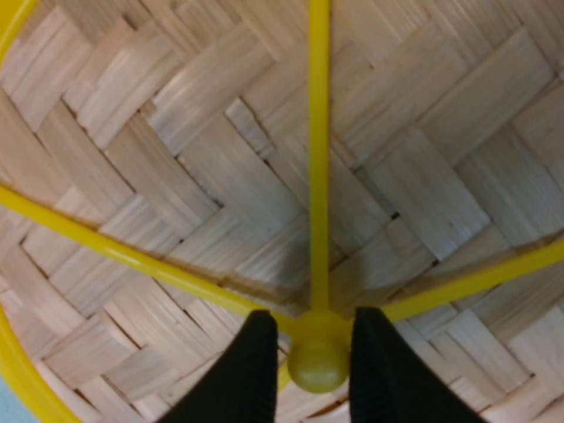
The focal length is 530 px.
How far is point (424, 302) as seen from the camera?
4.93 inches

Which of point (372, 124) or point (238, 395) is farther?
point (372, 124)

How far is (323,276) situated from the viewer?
12.4 cm

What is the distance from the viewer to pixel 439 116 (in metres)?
0.11

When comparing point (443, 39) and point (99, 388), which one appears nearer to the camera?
point (443, 39)

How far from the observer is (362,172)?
0.12 metres

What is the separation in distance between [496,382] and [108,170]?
0.357ft

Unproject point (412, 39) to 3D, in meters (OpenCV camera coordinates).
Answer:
(0.027, -0.035, 0.108)

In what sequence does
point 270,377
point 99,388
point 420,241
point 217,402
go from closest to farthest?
point 217,402 < point 270,377 < point 420,241 < point 99,388

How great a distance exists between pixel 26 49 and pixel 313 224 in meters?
0.08

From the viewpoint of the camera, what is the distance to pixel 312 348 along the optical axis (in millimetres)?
117

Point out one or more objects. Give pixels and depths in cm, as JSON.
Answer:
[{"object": "lid", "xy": [321, 356], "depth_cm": 11.6}]

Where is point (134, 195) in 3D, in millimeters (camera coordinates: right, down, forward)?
(-35, -4, 126)

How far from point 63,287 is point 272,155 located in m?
0.07

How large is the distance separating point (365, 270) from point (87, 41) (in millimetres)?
80

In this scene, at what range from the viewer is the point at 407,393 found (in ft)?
0.26

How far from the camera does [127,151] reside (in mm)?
123

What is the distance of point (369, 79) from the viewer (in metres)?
0.11
